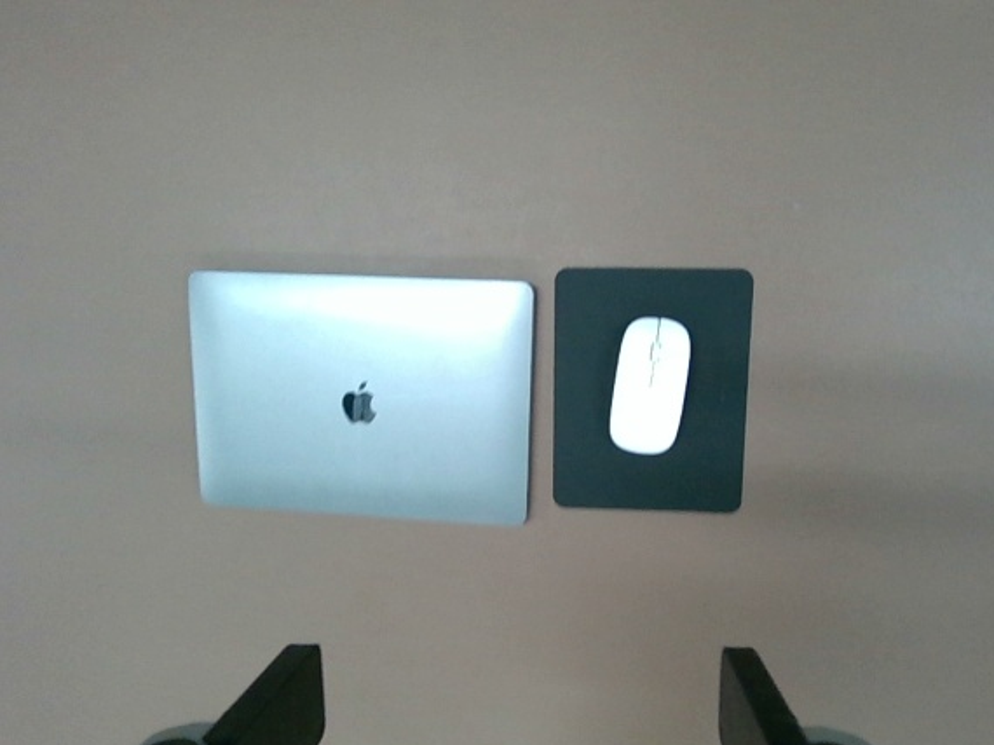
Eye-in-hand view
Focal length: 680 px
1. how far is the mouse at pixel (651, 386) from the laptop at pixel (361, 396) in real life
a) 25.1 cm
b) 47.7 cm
a
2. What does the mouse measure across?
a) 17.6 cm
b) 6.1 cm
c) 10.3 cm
b
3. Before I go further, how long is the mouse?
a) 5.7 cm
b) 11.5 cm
b
